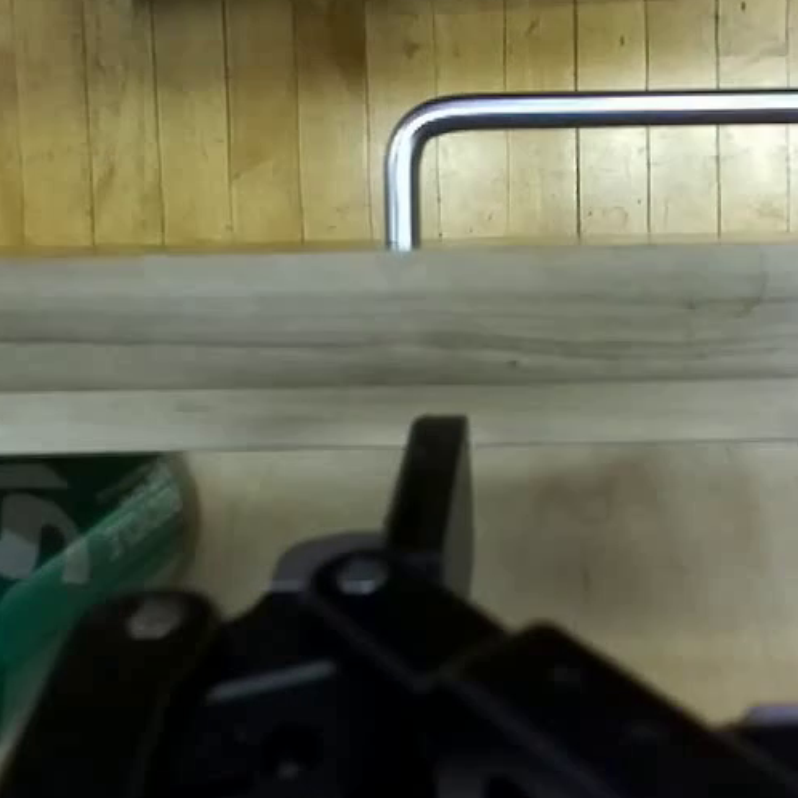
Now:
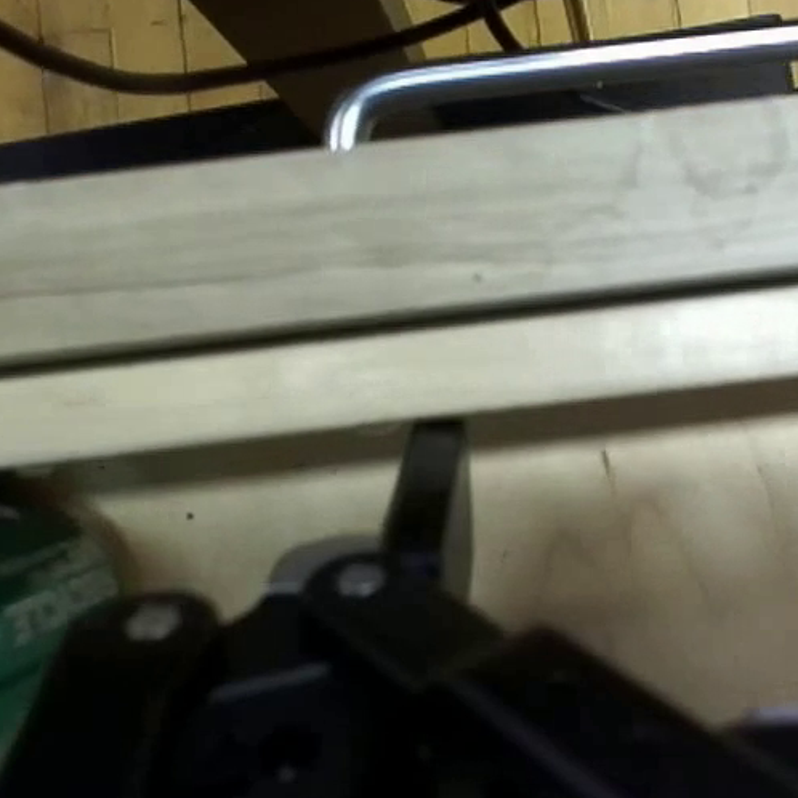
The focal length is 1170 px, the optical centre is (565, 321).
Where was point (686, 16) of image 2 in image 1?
out of view
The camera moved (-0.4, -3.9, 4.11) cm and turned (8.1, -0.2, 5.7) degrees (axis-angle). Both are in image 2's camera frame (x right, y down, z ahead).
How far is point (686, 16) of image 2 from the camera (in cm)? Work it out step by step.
Same point in image 1: out of view, so can't triangulate
Depth: about 95.8 cm
